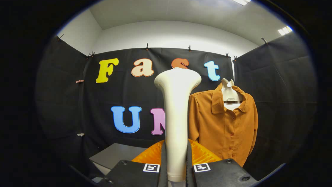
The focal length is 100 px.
Is the separation between point (128,85) and the camera under 60 cm?
A: No
B: Yes
A
What's the depth to the cream garment steamer @ (176,105)?
A: 13.1 cm
B: 18.4 cm
C: 26.0 cm
A
Determine whether point (244,157) is located at a distance greater than 16 cm from the camera.
A: Yes
B: No
A
In terms of distance to the camera, which is greater: point (146,34) or point (215,140)?
A: point (215,140)
B: point (146,34)
B
I need to know if point (234,73) is closer than 50 cm to the camera.
A: Yes
B: No
B
How much distance separates the camera from point (205,69)?
A: 107.3 cm
B: 43.6 cm
C: 68.4 cm
A
depth from camera for point (256,112)
A: 25.4 cm
B: 38.1 cm
C: 85.4 cm
D: 57.0 cm
B
